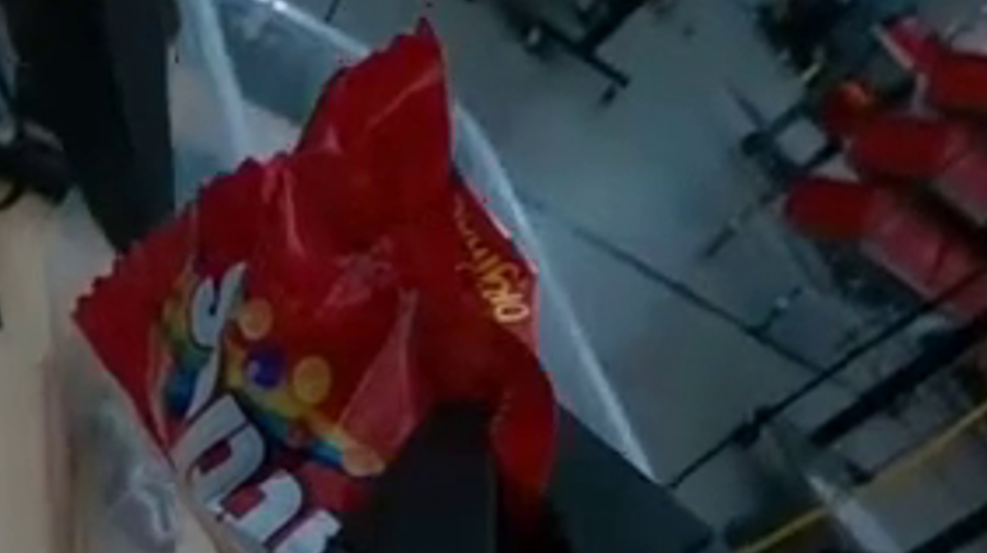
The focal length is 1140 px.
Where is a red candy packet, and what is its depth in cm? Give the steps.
Location: (316, 309)
Opposite edges: (161, 450), (510, 244)
Apparent size = sqrt((510 - 161)^2 + (450 - 244)^2) = 405 px
True size: about 4.3 cm
Distance = focal length * true size / apparent size = 1140 * 4.3 / 405 = 12.1 cm
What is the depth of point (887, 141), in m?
4.13
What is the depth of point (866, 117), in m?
4.25
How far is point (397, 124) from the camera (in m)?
0.11
